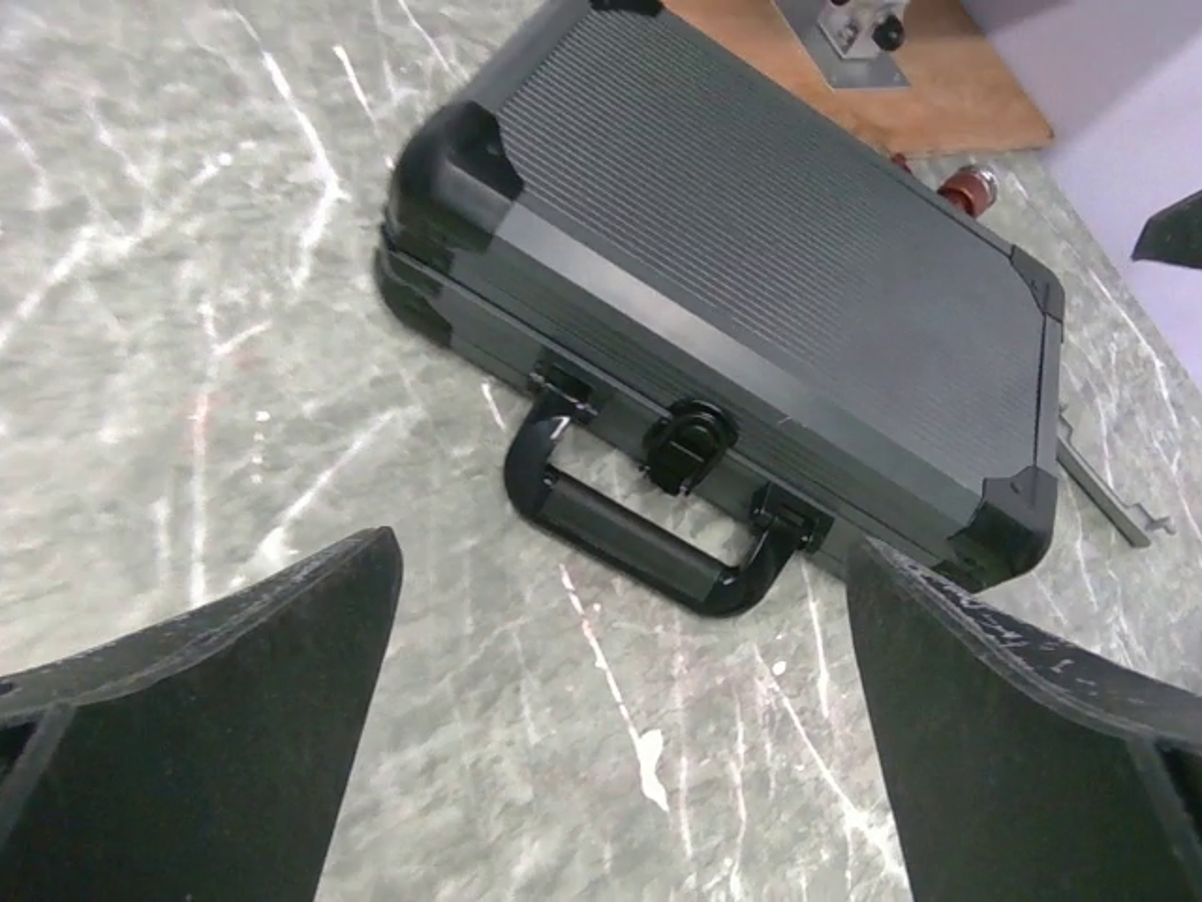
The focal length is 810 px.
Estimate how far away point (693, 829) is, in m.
0.34
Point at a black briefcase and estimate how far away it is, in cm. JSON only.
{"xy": [740, 305], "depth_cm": 34.9}
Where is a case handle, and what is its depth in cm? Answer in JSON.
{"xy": [718, 590], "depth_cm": 37.6}
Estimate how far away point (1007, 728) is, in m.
0.08
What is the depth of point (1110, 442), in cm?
59.1
